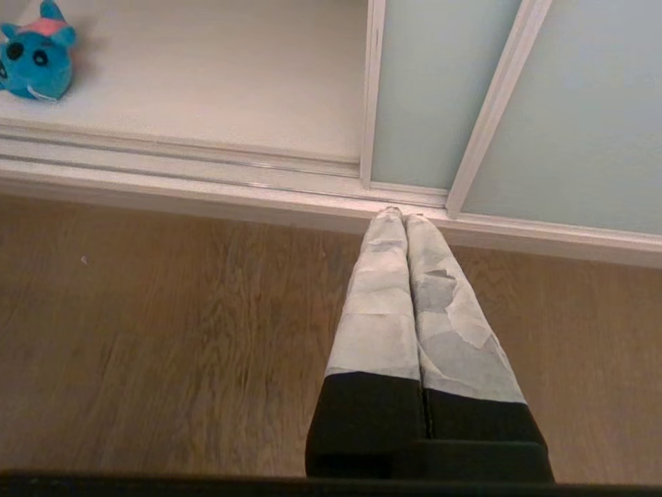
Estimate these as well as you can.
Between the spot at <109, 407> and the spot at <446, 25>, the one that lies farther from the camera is the spot at <109, 407>.
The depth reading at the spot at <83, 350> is 695mm.
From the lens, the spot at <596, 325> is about 692mm away.
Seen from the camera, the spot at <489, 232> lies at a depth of 715mm.
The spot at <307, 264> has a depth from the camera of 749mm.
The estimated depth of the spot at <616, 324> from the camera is 693mm.
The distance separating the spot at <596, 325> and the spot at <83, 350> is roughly 808mm.
